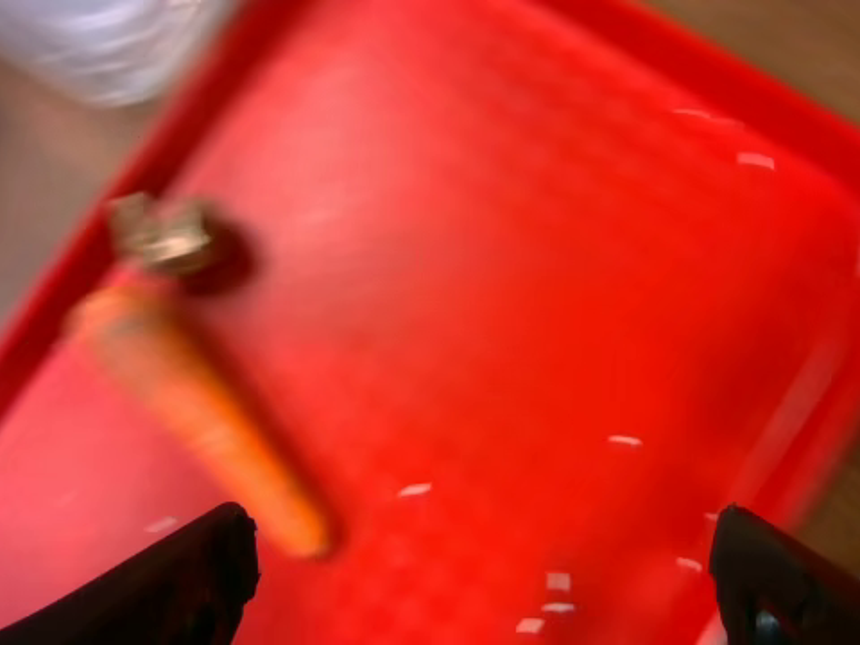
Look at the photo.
What's the range from the camera to the tray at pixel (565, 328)?
A. 52.9 cm
B. 116.2 cm
C. 24.1 cm
-> C
how far sideways is the tray from the tool tip
A. 3.3 cm to the right
B. 3.3 cm to the left
-> A
